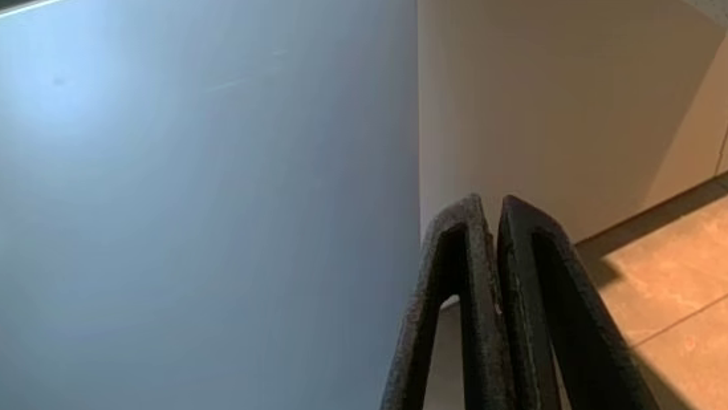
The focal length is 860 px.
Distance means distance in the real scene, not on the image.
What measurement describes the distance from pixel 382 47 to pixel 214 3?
0.180 metres

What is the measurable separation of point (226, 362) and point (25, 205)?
1.093 feet

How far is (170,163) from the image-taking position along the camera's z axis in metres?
0.793

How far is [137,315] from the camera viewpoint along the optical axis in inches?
34.72

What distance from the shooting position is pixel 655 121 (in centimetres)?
126.9

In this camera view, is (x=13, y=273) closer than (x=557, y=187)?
Yes

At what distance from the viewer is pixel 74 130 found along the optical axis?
0.726 metres

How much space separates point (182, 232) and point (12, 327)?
176 mm

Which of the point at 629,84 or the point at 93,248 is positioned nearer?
the point at 93,248

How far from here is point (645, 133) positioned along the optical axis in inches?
50.08

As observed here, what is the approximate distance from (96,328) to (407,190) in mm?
359

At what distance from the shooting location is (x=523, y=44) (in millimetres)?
1022

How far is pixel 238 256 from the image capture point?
2.953 feet

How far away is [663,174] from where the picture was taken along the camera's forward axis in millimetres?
1367

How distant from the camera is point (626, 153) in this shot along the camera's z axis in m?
1.278

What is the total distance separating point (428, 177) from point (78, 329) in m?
0.444

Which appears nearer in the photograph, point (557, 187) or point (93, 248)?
point (93, 248)

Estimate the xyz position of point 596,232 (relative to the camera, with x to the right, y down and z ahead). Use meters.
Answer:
(0.415, 0.049, 1.518)

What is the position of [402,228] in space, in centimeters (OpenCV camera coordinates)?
(4.5, 2.8, 100.2)

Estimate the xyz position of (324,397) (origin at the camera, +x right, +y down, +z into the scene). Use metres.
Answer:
(-0.053, 0.255, 1.137)

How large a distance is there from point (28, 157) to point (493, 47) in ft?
1.725
